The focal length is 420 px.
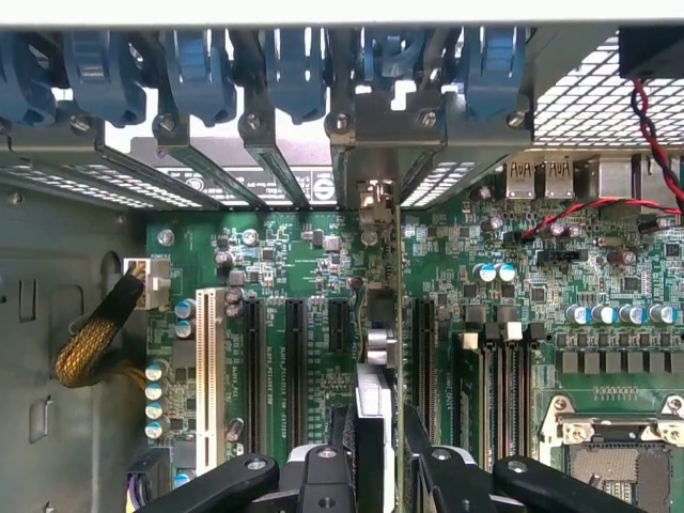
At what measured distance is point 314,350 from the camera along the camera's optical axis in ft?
0.68

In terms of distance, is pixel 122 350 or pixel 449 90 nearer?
pixel 449 90

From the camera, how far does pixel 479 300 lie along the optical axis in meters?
0.21

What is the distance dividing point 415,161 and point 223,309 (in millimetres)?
126

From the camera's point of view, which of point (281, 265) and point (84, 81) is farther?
point (281, 265)

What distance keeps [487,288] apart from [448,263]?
23mm

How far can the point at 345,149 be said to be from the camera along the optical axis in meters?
0.10

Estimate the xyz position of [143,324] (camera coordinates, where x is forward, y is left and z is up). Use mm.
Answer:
(209, 99, -31)

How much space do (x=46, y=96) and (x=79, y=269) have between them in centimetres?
9.5

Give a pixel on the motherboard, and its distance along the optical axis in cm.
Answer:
(300,258), 20.8 cm

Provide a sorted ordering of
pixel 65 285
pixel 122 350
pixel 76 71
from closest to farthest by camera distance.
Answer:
pixel 76 71
pixel 65 285
pixel 122 350

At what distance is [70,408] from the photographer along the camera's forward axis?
16.2cm

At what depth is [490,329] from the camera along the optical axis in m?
0.19

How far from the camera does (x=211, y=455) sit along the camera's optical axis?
7.65 inches

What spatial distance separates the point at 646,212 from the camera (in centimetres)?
18.2

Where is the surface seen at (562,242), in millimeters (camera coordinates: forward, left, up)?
(205, -109, 10)

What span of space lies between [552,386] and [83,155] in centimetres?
21.5

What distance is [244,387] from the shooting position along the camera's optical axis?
207 millimetres
